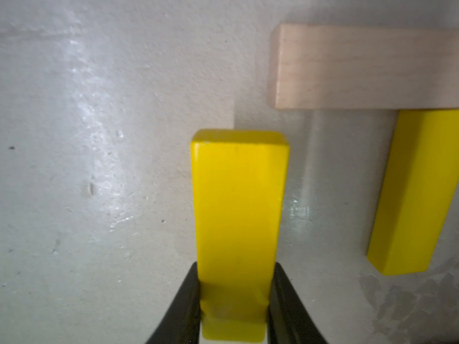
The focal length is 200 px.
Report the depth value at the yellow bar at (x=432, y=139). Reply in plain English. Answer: Seen from the camera, the yellow bar at (x=432, y=139) lies at a depth of 9.3 centimeters.
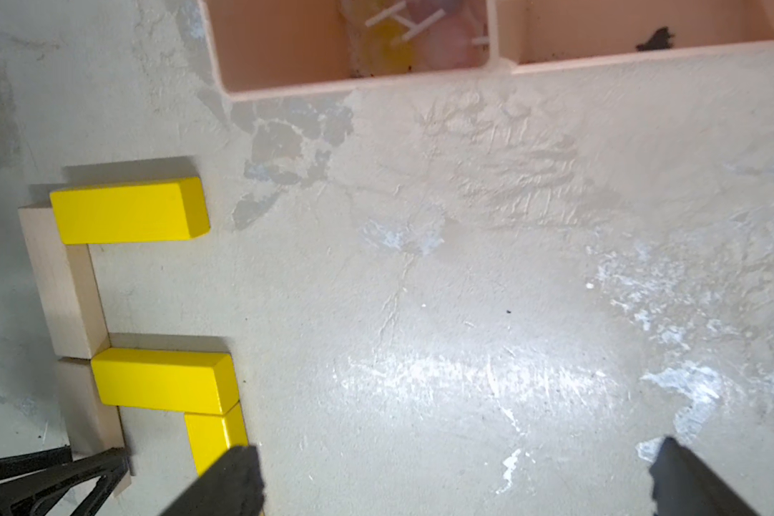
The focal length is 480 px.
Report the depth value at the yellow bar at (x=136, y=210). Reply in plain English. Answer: Seen from the camera, the yellow bar at (x=136, y=210) lies at a depth of 26.3 centimeters.
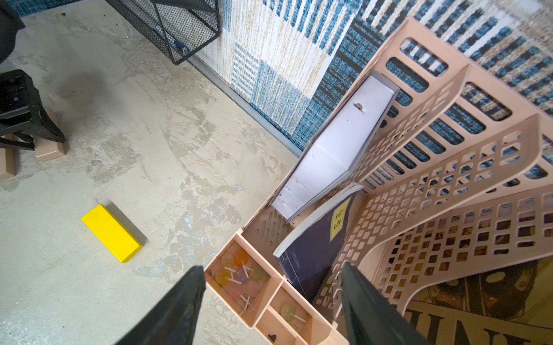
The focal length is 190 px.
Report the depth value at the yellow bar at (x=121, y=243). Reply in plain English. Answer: Seen from the camera, the yellow bar at (x=121, y=243) lies at a depth of 29.1 centimeters.
